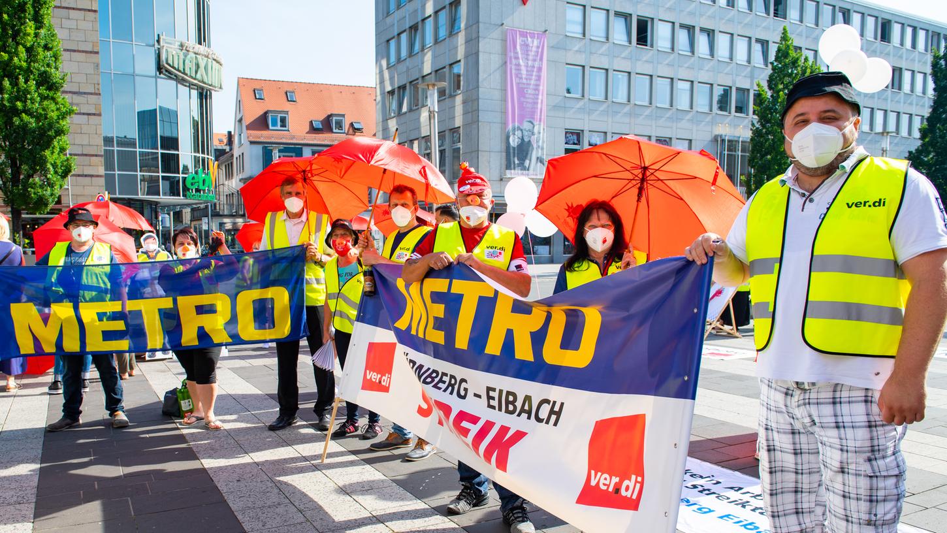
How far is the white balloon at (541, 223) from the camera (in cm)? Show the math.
Edge pixels: (526, 213), (551, 235)
Actual size ≈ 31.7 cm
Size in pixels = √((551 - 526)² + (235 - 213)²) = 33 px
Focal length ≈ 680 px
Depth = focal length · actual size / size in pixels = 680 · 31.7 / 33 = 653.2 cm
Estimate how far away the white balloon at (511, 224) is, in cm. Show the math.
Edge pixels: (498, 218), (524, 232)
Actual size ≈ 26.6 cm
Size in pixels = √((524 - 498)² + (232 - 218)²) = 30 px
Depth = focal length · actual size / size in pixels = 680 · 26.6 / 30 = 602.9 cm
